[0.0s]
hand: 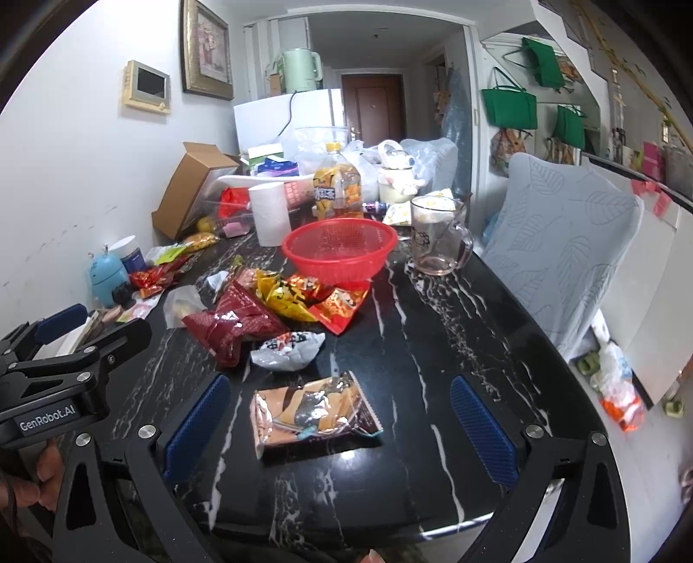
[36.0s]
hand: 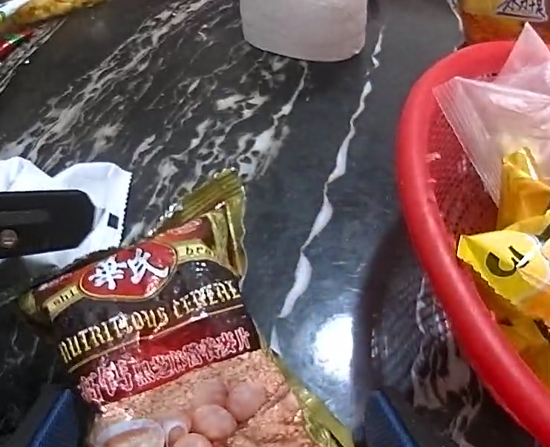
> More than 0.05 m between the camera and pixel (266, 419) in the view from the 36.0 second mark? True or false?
True.
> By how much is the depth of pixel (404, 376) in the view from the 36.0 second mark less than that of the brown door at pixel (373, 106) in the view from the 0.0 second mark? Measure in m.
3.064 m.
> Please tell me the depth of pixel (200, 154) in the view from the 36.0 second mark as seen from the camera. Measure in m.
Roughly 0.206 m.
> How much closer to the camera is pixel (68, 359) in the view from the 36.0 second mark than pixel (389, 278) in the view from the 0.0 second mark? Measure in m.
0.304 m.
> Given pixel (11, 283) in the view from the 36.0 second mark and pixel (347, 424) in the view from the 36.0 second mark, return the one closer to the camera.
Pixel (347, 424) in the view from the 36.0 second mark.
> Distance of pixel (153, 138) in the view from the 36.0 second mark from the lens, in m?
Roughly 0.214 m.
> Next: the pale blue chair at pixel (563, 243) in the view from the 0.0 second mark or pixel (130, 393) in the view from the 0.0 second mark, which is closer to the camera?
Pixel (130, 393) in the view from the 0.0 second mark.
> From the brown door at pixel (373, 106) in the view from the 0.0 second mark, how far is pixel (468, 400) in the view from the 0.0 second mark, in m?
Roughly 4.230 m.
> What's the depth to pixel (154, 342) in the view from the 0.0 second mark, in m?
Roughly 0.316 m.
